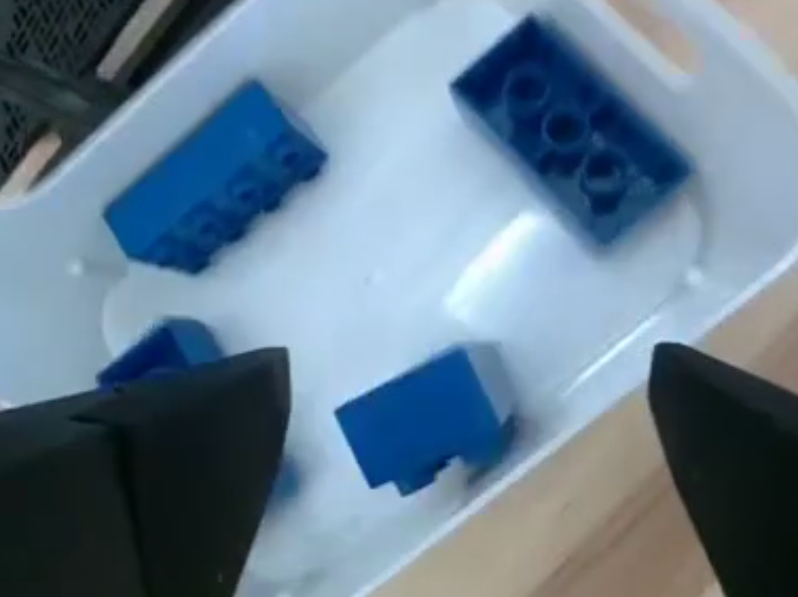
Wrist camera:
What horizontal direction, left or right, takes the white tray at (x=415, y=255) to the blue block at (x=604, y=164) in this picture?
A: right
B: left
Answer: A
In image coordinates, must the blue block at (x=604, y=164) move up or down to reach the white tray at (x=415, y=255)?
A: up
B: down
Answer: B
